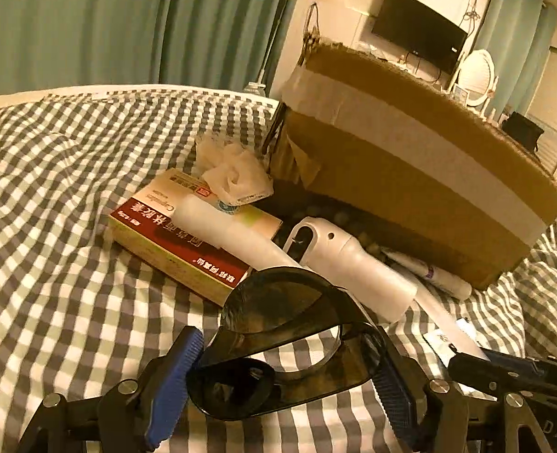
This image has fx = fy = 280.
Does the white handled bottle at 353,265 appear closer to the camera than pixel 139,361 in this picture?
no
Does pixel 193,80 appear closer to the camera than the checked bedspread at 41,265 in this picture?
no
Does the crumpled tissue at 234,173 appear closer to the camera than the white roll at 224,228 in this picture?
no
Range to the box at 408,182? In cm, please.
18.9
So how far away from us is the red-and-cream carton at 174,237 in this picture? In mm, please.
170
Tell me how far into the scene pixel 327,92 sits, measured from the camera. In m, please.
0.163
